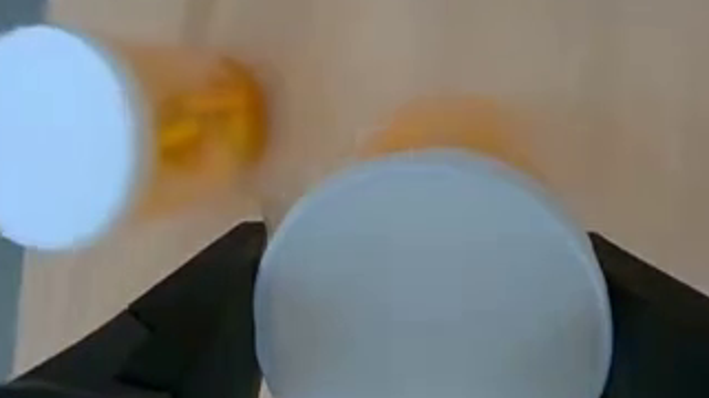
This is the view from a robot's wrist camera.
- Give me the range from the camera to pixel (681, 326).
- Roughly 2.9 in
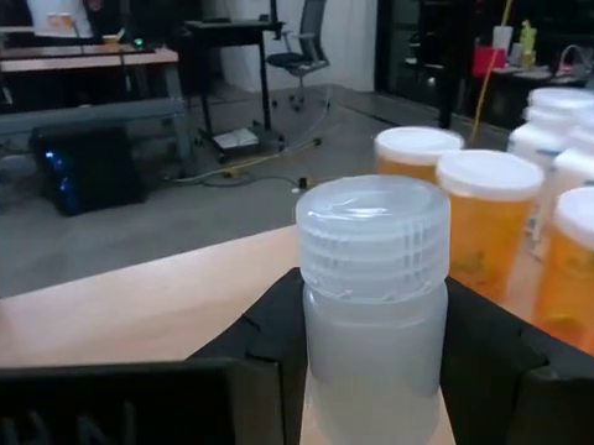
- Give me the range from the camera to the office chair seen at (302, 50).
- Roughly 143.7 in
